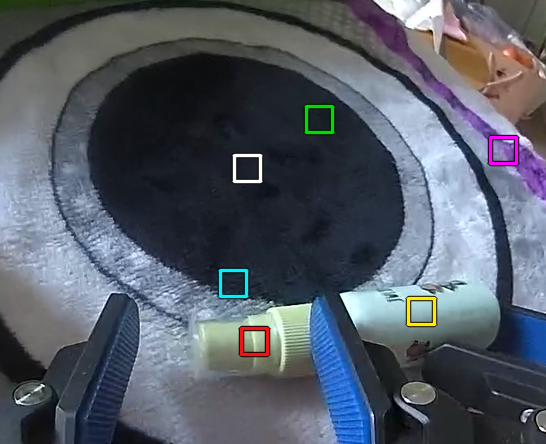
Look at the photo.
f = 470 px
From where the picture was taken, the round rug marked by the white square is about 0.18 m away.
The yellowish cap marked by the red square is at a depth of 0.13 m.
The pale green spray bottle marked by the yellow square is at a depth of 0.14 m.
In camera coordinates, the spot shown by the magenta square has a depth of 0.26 m.
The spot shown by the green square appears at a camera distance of 0.22 m.
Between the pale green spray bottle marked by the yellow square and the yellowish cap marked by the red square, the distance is 0.05 m.
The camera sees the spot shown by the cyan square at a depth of 0.15 m.
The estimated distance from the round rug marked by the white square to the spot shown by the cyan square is 0.05 m.
